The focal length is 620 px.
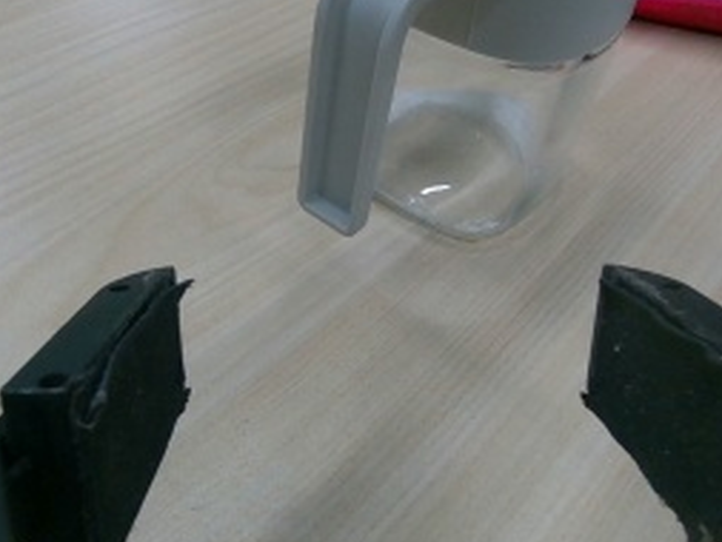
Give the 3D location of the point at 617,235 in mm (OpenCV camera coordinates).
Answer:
(90, -13, 221)

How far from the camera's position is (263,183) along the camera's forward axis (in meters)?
0.22

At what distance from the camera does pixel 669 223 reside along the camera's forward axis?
0.23m

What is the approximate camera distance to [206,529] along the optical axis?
0.14 m

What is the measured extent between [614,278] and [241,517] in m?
0.10

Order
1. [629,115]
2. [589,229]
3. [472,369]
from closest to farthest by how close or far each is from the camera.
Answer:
[472,369] → [589,229] → [629,115]

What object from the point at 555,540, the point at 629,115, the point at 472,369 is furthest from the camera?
the point at 629,115

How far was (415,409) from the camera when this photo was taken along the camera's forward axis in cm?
16.7

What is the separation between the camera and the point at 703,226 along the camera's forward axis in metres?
0.23

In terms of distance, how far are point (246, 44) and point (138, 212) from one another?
117 mm

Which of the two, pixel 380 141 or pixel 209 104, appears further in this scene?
pixel 209 104

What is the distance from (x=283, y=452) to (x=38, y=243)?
0.11 meters

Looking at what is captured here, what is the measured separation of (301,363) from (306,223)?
0.06 m

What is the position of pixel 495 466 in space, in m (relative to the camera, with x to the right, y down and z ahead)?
(0.034, 0.050, 0.159)

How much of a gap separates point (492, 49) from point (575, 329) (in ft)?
0.29

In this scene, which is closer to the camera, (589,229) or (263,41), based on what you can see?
(589,229)

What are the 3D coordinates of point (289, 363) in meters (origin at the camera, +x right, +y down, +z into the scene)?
(-0.020, 0.026, 0.173)

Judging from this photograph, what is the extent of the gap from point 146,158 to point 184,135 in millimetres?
19

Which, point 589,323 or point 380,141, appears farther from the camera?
point 589,323

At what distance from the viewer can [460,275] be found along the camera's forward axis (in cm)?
20.1

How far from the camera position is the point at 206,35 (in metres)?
0.29

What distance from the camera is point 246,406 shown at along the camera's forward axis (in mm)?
163

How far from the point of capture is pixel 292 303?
187 mm
